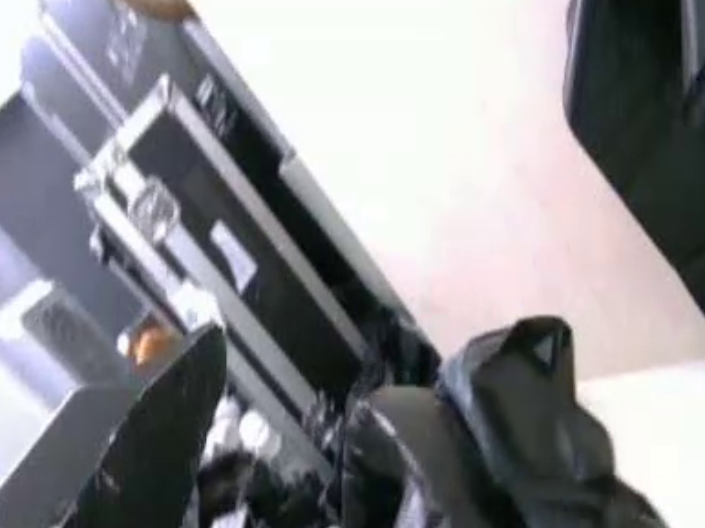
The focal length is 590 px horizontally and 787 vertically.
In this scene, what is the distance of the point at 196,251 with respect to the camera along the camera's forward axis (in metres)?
1.222

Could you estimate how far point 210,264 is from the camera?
1232mm

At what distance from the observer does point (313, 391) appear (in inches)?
51.13

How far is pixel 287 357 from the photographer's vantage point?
1280 millimetres

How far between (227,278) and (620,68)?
3.210 ft

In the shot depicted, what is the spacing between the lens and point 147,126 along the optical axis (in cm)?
121.0

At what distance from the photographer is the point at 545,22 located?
46.5 cm

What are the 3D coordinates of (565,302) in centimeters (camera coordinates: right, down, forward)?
(23.8, 3.2, 64.4)

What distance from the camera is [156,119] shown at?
3.995 ft

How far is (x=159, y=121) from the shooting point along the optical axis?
121.7cm

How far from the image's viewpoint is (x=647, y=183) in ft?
1.311

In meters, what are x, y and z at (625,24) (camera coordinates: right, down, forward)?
(0.168, -0.111, 0.359)

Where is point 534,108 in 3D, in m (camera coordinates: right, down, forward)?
(0.160, -0.103, 0.520)
